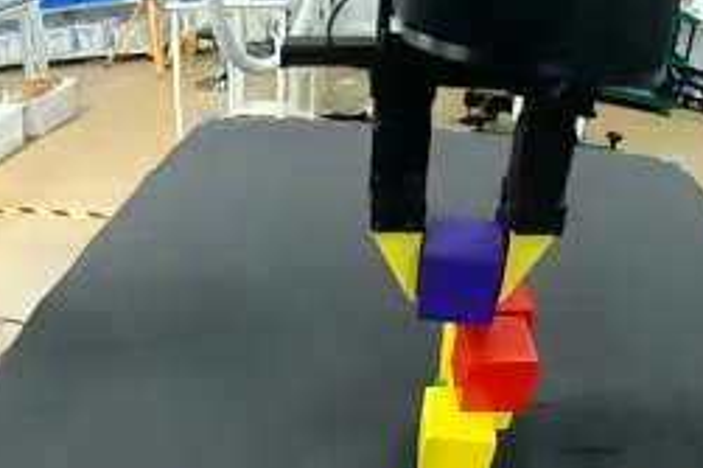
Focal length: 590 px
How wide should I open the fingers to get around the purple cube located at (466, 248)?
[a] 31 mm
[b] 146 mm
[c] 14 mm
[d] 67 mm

a

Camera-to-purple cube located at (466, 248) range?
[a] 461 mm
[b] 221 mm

b

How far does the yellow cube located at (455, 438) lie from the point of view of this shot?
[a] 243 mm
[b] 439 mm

a

